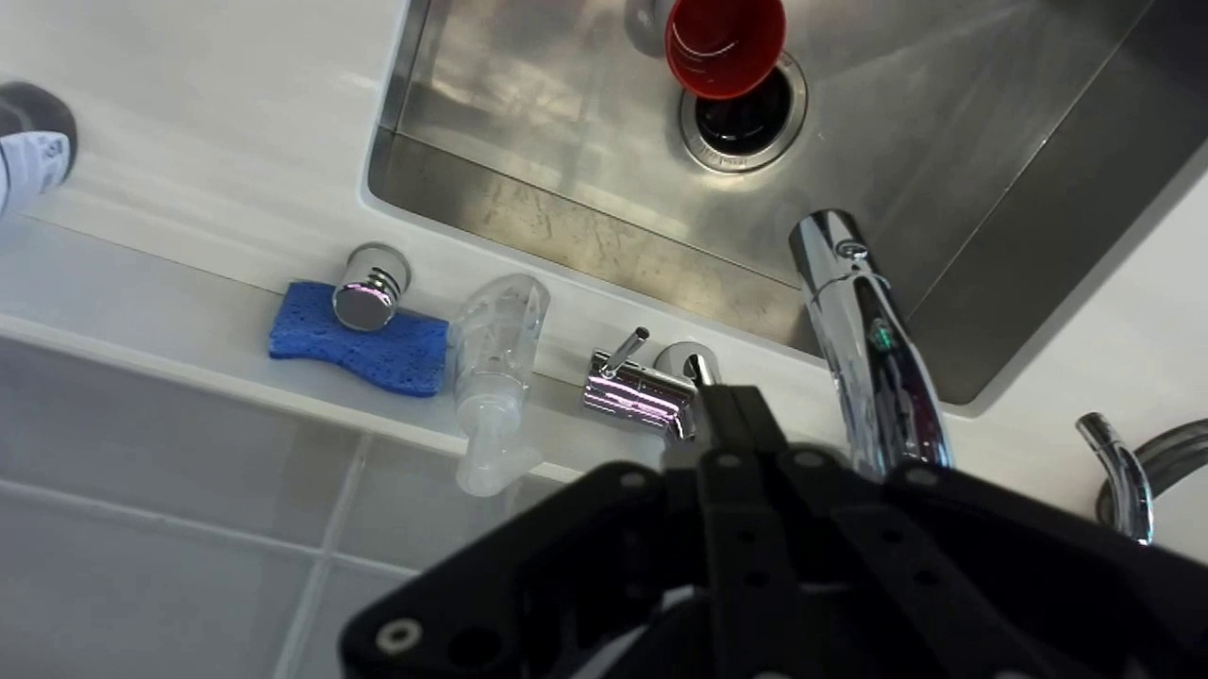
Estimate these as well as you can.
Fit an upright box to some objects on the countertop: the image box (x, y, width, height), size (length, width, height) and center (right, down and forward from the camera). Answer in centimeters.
- clear plastic soap bottle: [450, 274, 100, 222], [6.5, 3.5, 18.7], [-6.9, 1.6, 45.6] cm
- blue sponge: [269, 282, 179, 115], [11.5, 2.9, 7.7], [-17.0, -0.7, 49.7] cm

